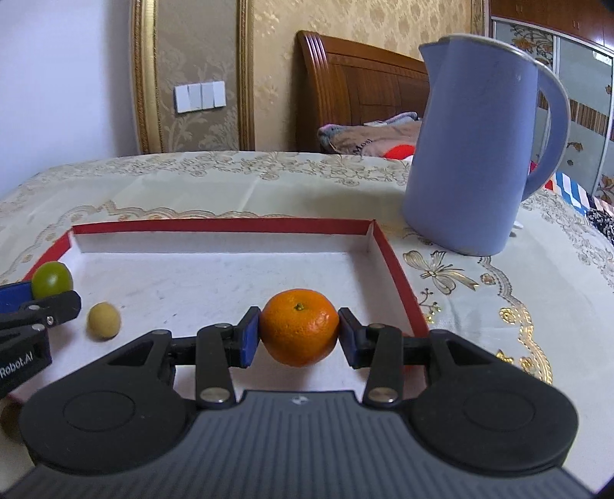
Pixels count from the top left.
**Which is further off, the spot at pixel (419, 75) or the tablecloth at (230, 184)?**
The spot at pixel (419, 75) is the farther one.

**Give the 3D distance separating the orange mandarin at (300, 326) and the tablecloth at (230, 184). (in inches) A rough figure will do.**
13 inches

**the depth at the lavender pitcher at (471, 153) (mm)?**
That's 236 millimeters.

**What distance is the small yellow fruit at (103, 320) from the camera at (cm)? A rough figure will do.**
It's about 16 centimeters away.

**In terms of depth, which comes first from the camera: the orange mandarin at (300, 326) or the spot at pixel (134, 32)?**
Looks like the orange mandarin at (300, 326).

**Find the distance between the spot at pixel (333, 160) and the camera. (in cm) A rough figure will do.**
Its depth is about 50 centimeters.

